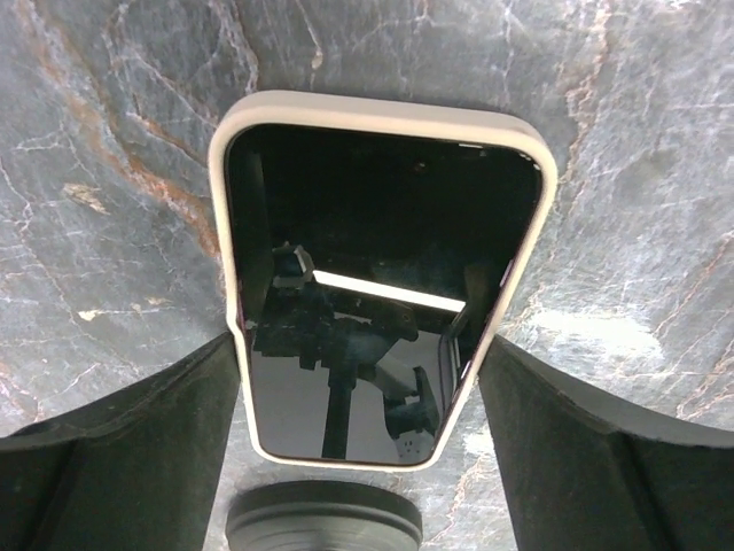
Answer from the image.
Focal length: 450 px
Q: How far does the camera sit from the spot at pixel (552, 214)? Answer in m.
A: I'd estimate 0.117 m.
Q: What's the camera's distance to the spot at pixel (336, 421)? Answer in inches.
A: The depth is 6.5 in.
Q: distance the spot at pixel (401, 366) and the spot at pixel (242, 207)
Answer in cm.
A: Somewhere around 7.2 cm.
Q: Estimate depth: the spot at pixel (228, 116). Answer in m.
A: Estimated at 0.093 m.
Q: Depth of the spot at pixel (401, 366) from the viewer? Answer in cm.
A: Roughly 14.4 cm from the viewpoint.
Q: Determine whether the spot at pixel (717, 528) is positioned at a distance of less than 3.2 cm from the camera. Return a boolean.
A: false
